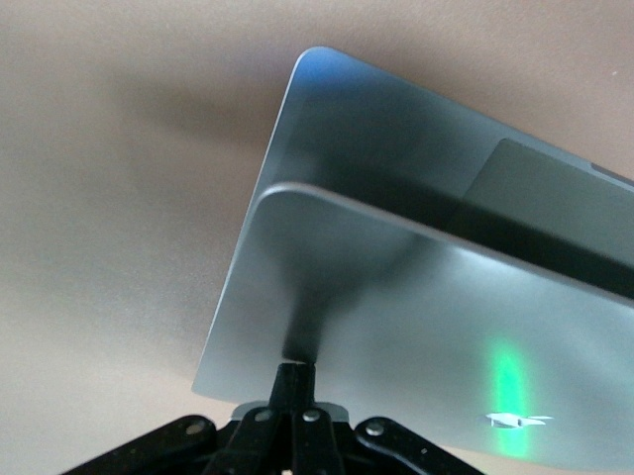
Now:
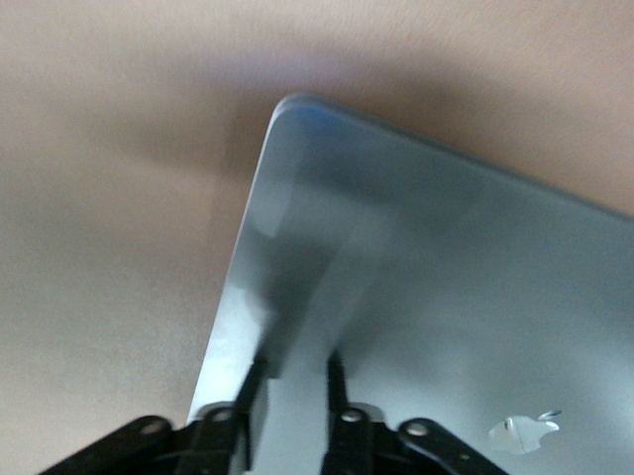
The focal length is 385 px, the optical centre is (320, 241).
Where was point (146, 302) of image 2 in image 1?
[174, 233]
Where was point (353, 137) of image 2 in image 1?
[361, 86]
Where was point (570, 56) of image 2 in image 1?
[546, 22]
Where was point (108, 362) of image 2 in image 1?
[137, 289]
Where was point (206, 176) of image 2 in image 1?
[234, 118]
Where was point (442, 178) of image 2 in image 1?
[435, 126]
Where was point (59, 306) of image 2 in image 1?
[98, 235]
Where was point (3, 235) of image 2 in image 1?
[54, 167]
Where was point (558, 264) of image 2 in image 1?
[530, 207]
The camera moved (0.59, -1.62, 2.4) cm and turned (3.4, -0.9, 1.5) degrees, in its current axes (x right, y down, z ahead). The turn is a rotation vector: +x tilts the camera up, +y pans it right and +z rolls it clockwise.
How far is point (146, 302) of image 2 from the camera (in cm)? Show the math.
In image 1: (174, 233)
Lens distortion: small
Corrected for the turn = (174, 233) rotated by (-3.4, 0.9, -1.5) degrees = (181, 260)
Parallax in y = 260 - 302 = -42 px
Pixels from centre = 260 - 241 = 19 px
Depth = (focal length · move down - pixels from centre · move ahead) / parallax = (385 · (-1.62) - 19 · 2.4) / (-42) = (-623.7 - 45.6) / (-42) = -669.3 / (-42) = 15.9 cm
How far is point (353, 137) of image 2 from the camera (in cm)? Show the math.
In image 1: (361, 86)
Lens distortion: small
Corrected for the turn = (361, 86) rotated by (-3.4, 0.9, -1.5) degrees = (362, 111)
Parallax in y = 111 - 137 = -26 px
Pixels from centre = 111 - 241 = -130 px
Depth = (focal length · move down - pixels from centre · move ahead) / parallax = (385 · (-1.62) - (-130) · 2.4) / (-26) = (-623.7 - (-312)) / (-26) = -311.7 / (-26) = 12.0 cm
